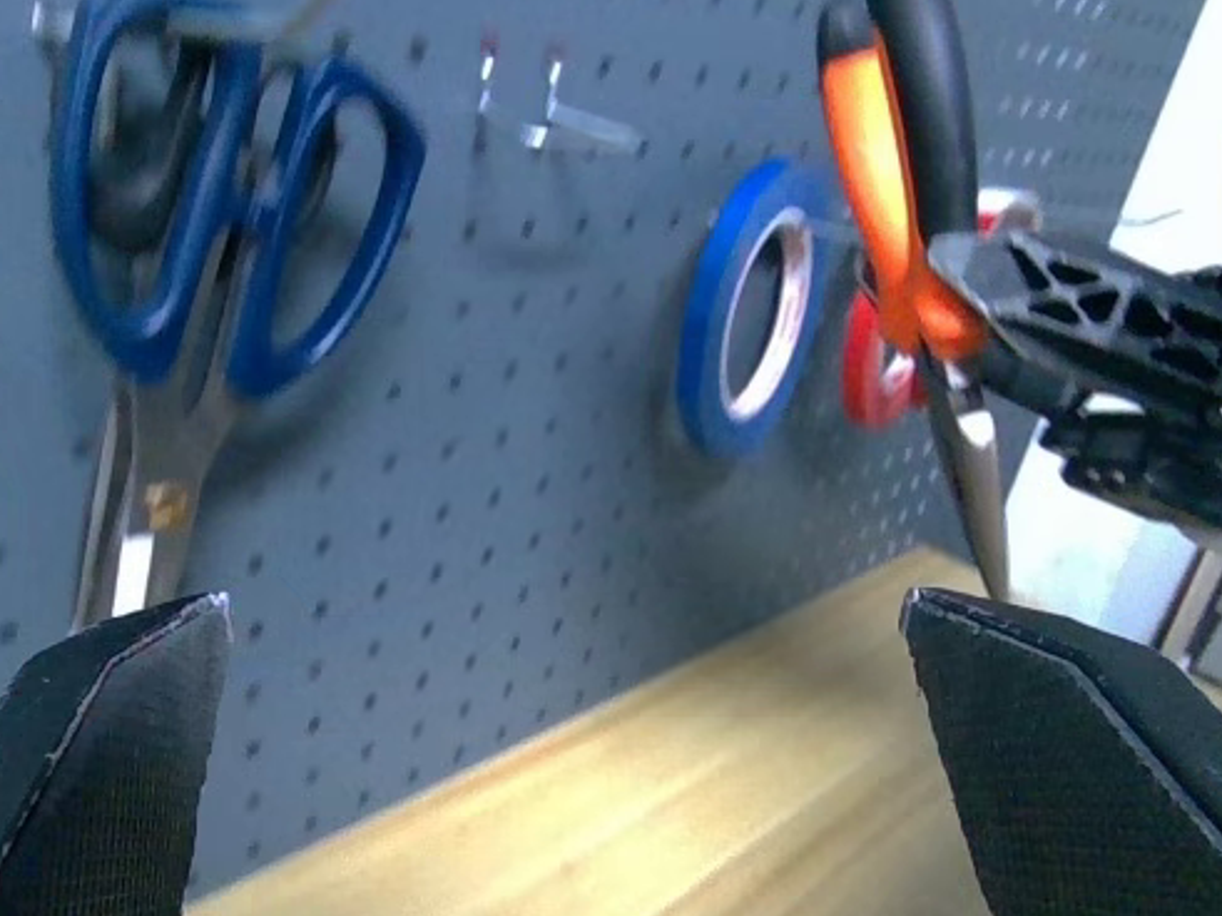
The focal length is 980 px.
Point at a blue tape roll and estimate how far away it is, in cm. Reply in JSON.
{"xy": [782, 195], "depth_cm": 36.3}
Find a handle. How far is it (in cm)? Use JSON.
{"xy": [262, 369], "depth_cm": 22.7}
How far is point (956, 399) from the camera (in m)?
0.242
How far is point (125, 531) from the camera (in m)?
0.230
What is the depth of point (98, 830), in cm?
7.1
